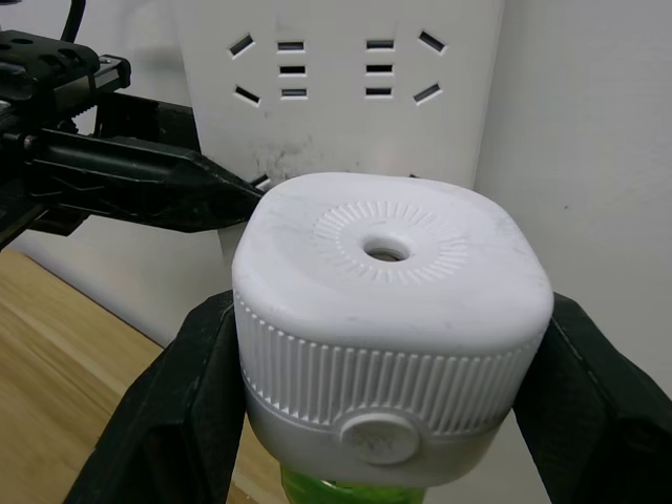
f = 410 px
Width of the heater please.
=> 5.1 centimetres
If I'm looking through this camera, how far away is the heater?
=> 6.1 centimetres
